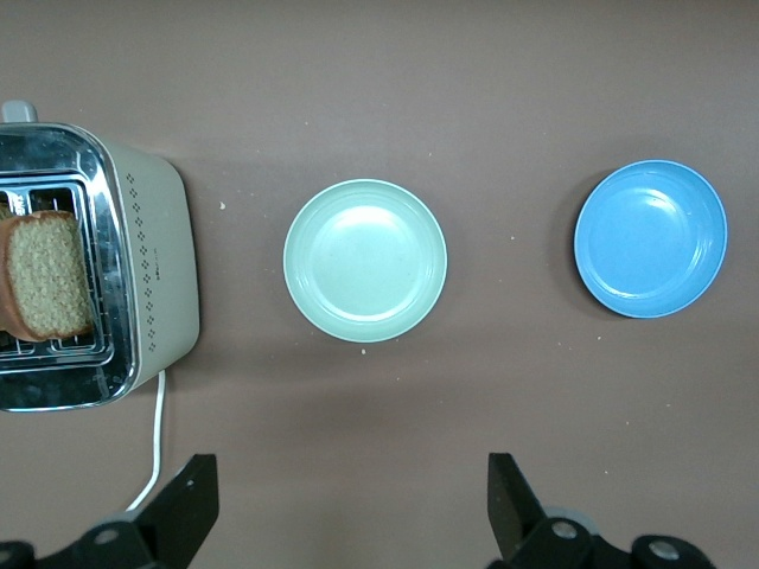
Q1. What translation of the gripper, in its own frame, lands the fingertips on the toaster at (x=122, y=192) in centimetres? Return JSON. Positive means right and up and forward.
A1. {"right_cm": -22.0, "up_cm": 12.6, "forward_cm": 24.9}

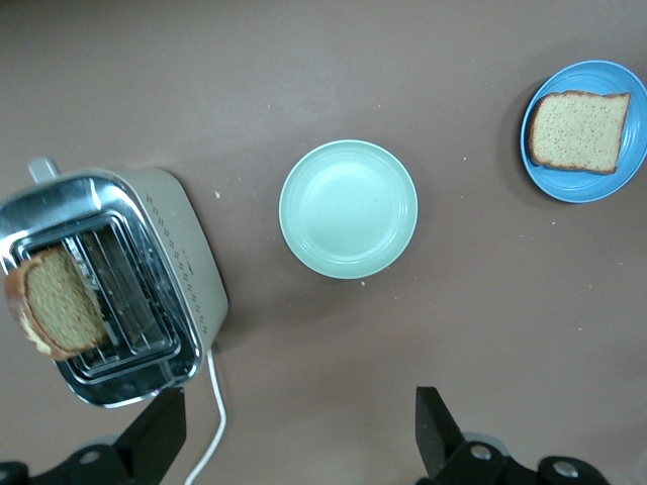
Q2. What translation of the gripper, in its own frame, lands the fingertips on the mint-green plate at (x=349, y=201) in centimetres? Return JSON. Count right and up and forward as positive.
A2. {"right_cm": 4.2, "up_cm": 9.2, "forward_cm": 42.0}

